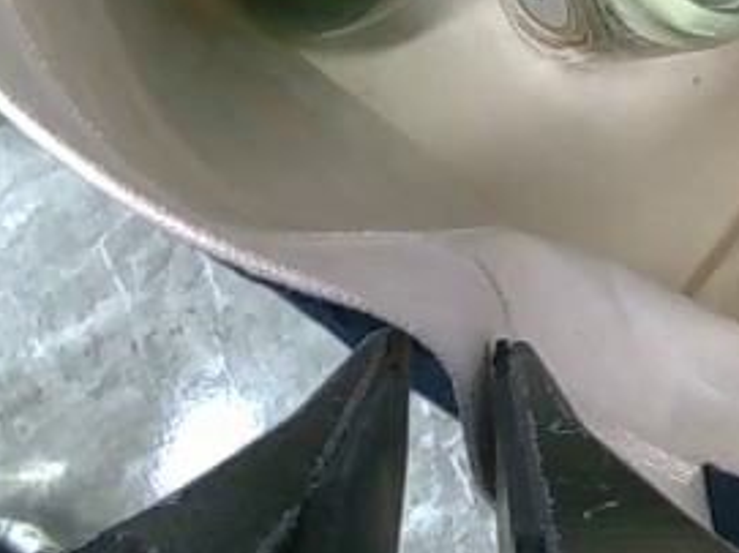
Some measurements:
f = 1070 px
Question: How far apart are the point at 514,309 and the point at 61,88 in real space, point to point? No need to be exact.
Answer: ~0.08 m

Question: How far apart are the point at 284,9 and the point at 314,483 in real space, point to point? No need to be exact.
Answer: ~0.21 m

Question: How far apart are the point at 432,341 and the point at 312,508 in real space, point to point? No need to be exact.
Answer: ~0.06 m

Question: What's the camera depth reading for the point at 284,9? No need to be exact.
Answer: Roughly 0.28 m.

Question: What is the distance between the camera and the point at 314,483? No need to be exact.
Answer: 0.09 m or so.

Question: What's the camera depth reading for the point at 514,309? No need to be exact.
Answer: I'd estimate 0.17 m.

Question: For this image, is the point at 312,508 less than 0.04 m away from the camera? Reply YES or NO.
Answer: NO.

